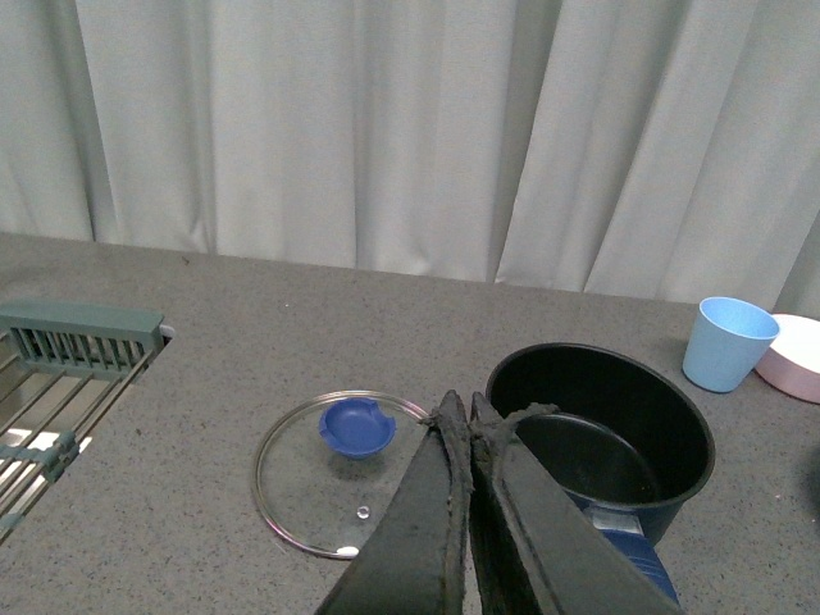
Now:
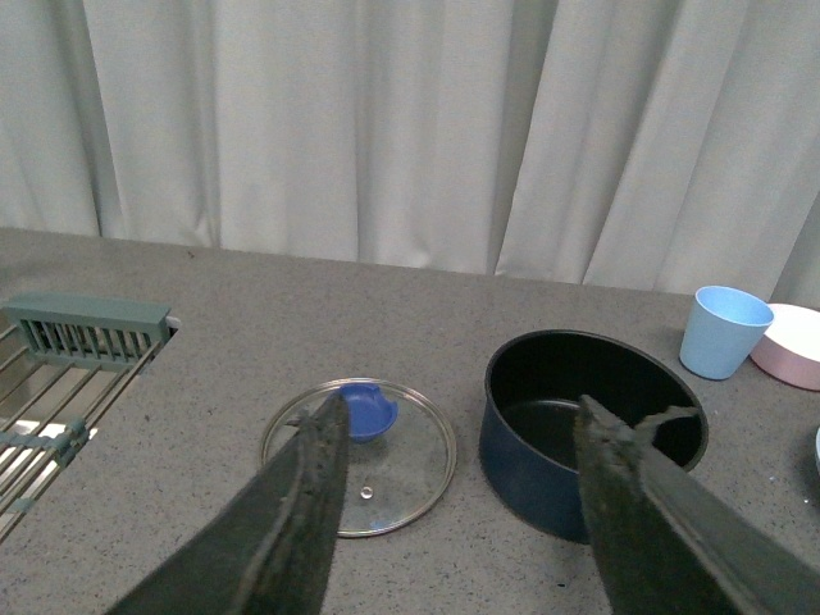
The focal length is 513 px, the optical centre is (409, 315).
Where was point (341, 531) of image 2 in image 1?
[336, 552]
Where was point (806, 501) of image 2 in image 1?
[814, 520]
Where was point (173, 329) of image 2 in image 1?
[167, 338]
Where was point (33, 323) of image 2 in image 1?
[24, 331]
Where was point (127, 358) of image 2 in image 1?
[120, 366]
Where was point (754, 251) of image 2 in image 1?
[757, 260]
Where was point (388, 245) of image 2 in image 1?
[387, 251]
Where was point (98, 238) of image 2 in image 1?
[91, 243]
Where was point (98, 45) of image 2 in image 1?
[91, 47]
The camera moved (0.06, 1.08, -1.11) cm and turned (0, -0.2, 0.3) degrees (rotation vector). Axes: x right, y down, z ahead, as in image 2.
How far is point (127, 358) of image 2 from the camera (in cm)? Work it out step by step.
In image 1: (120, 366)
Lens distortion: small
Corrected for the turn = (120, 366) rotated by (0, 0.2, -0.3) degrees = (123, 367)
Disparity in y = 367 − 358 = 9 px, too small to triangulate
Estimated depth ≈ 62.8 cm
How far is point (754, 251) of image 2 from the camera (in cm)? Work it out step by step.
In image 1: (757, 260)
Lens distortion: small
Corrected for the turn = (757, 260) rotated by (0, 0.2, -0.3) degrees = (759, 258)
Disparity in y = 258 − 251 = 7 px, too small to triangulate
Estimated depth ≈ 67.8 cm
